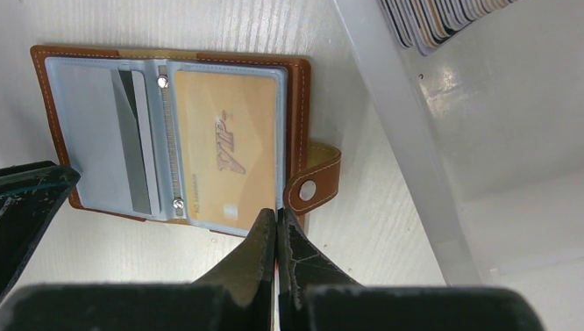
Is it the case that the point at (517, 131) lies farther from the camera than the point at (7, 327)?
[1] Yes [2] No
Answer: [1]
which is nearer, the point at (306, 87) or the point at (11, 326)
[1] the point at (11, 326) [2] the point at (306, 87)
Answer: [1]
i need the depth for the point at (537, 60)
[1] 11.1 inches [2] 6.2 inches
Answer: [2]
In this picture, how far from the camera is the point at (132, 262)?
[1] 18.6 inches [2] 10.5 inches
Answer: [2]
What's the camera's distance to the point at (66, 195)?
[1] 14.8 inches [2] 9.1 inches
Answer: [2]
